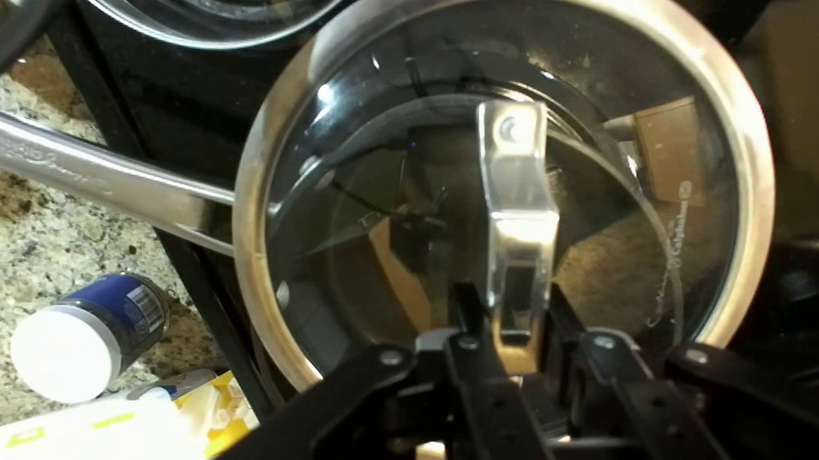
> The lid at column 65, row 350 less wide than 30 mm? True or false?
false
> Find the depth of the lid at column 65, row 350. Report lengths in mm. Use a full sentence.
Measured from the camera, the lid at column 65, row 350 is 348 mm away.
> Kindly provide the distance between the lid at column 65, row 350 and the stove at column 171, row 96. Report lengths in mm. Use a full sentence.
The straight-line distance between the lid at column 65, row 350 and the stove at column 171, row 96 is 174 mm.
